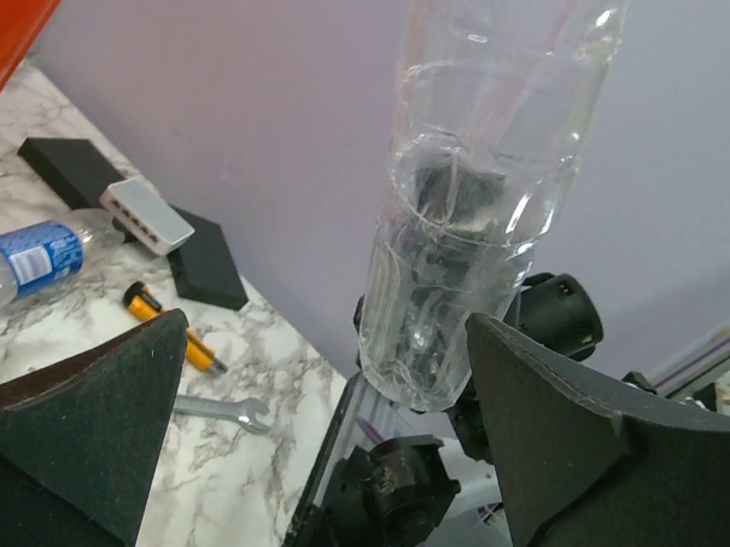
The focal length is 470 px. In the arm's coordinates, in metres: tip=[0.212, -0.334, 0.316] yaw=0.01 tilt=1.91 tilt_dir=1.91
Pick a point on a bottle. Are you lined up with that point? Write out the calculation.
Bottle: at (4, 268)
Where the gripper would land, going straight down: (326, 323)
Offset right in the picture ≈ -0.147 m
Offset up in the picture ≈ 0.217 m
Picture right, in the arm's axes = (cos(yaw), sin(yaw)) = (cos(0.01), sin(0.01)) = (1.000, 0.010)
Picture up, in the arm's axes = (-sin(yaw), cos(yaw)) = (-0.010, 1.000)
Move = offset right * picture right + offset up * picture up = -0.147 * (1.000, 0.010) + 0.217 * (-0.010, 1.000) = (-0.149, 0.216) m
Target = tip + move = (0.212, -0.334) + (-0.149, 0.216) = (0.063, -0.118) m
Length of the move = sqrt((-0.149)^2 + 0.216^2) = 0.262 m
Lined up (within 0.02 m)? 0.262 >= 0.02, so no
